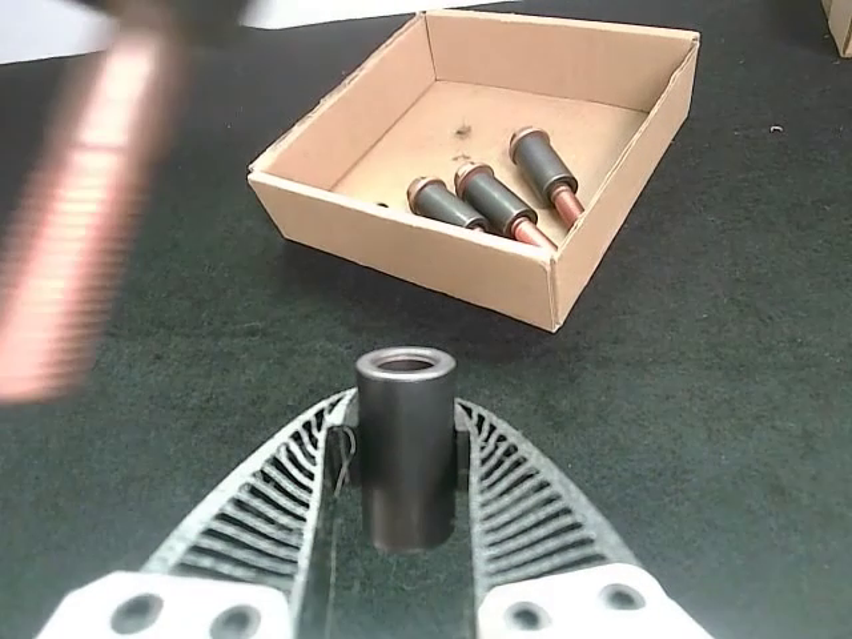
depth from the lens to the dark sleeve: 111 mm
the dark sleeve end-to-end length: 39 mm
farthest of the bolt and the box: The bolt
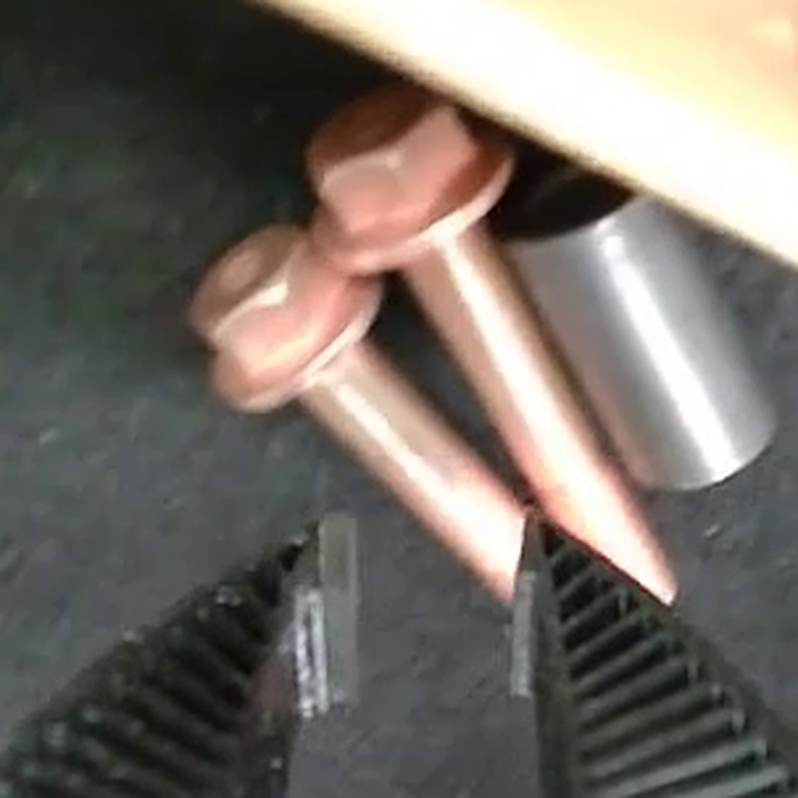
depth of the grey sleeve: 113 mm
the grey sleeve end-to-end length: 36 mm
